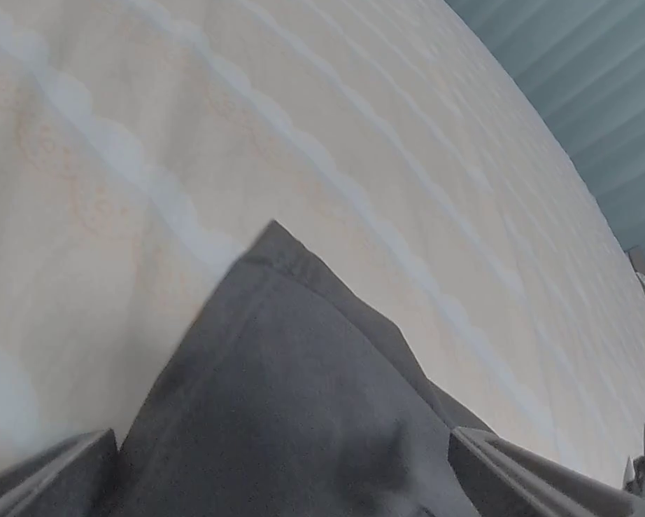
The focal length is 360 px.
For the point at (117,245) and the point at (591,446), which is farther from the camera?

The point at (591,446).

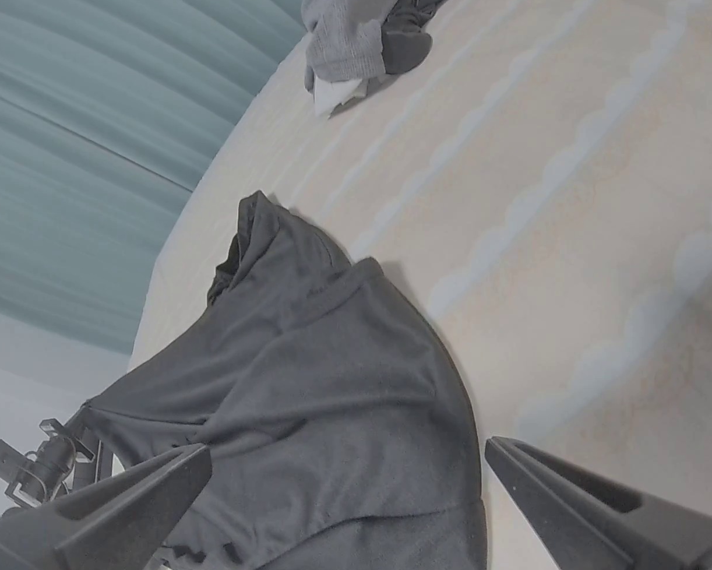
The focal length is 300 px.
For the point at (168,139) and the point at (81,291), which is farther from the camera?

The point at (81,291).

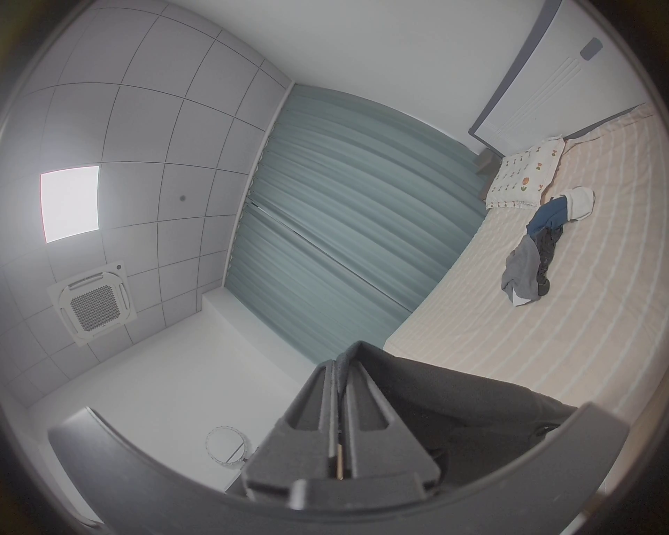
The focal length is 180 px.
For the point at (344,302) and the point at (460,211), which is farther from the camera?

The point at (344,302).

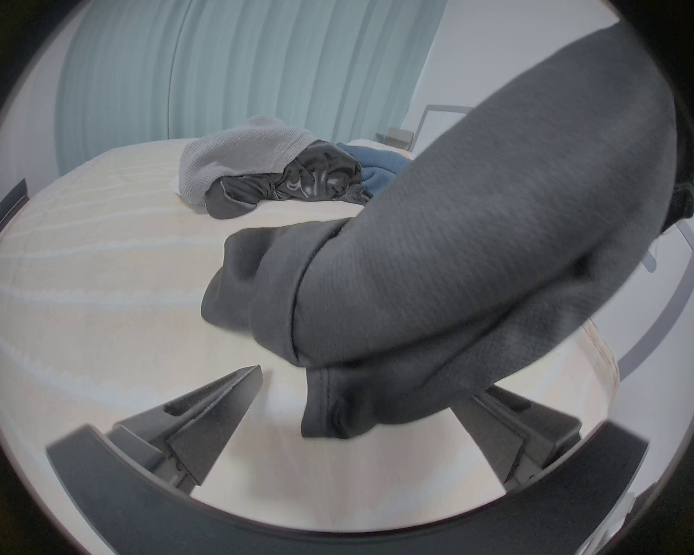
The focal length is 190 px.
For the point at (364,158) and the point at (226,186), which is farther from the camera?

The point at (364,158).

